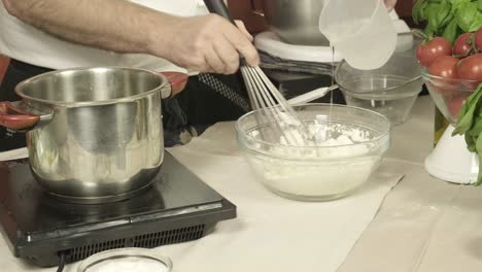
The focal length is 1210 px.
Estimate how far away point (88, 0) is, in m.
2.06
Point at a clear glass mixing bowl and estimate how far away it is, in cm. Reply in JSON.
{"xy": [316, 160], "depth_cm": 178.4}
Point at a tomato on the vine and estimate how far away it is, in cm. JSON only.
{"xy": [433, 51], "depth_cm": 187.4}
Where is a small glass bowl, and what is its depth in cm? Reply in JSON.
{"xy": [385, 82], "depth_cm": 220.0}
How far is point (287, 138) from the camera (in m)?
1.87
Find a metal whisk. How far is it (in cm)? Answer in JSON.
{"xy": [273, 106], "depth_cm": 188.9}
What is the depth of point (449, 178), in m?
1.90
